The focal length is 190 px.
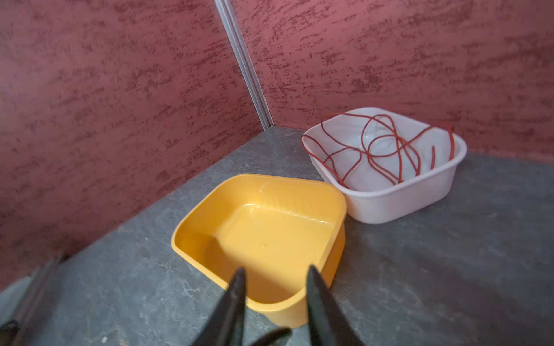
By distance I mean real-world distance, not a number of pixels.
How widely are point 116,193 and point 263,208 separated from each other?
49.3 cm

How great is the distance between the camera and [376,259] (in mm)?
228

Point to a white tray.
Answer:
(389, 203)

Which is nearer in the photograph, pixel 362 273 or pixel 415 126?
pixel 362 273

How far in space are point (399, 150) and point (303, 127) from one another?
359 millimetres

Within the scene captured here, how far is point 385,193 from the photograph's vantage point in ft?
0.706

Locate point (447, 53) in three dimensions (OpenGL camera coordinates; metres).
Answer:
(0.252, 0.155, -0.281)

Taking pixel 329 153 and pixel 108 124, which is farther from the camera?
pixel 108 124

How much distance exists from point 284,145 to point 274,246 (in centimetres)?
32.7

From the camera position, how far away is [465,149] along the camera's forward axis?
0.222 metres

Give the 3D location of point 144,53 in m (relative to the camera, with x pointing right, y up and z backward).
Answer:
(-0.360, 0.299, -0.541)

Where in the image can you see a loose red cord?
(374, 153)

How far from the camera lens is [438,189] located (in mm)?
234

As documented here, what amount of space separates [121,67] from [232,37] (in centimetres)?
33.7

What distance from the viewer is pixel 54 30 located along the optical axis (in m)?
0.445

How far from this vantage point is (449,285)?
0.610 feet

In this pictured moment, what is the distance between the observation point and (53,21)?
0.440 m

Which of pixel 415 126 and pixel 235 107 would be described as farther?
pixel 235 107

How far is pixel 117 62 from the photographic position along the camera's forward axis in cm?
51.5

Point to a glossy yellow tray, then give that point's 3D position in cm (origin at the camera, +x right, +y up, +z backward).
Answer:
(257, 177), at (-2.8, -1.6, -34.7)
